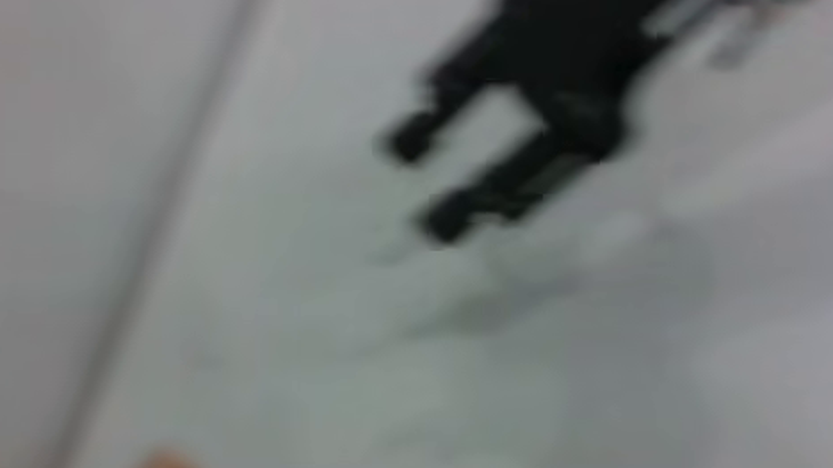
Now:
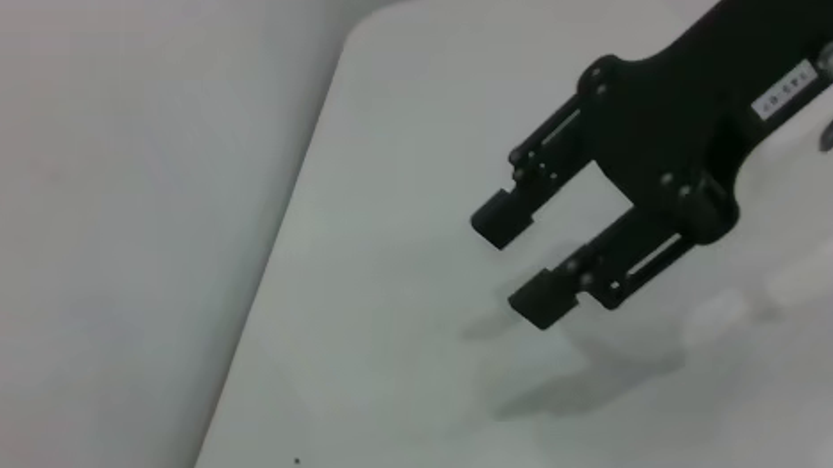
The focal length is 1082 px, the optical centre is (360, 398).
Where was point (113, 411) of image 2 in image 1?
[23, 311]
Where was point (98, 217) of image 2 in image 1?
[5, 119]
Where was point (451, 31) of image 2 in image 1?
out of view
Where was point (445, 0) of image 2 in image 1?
out of view
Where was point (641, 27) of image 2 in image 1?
out of view
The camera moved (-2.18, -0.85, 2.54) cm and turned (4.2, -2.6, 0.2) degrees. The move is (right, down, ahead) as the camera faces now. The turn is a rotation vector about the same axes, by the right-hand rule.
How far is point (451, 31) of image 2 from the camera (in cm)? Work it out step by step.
Same point in image 1: out of view, so can't triangulate
Depth: about 65.5 cm
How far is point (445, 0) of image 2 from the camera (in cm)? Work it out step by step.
Same point in image 1: out of view, so can't triangulate
Depth: about 67.7 cm
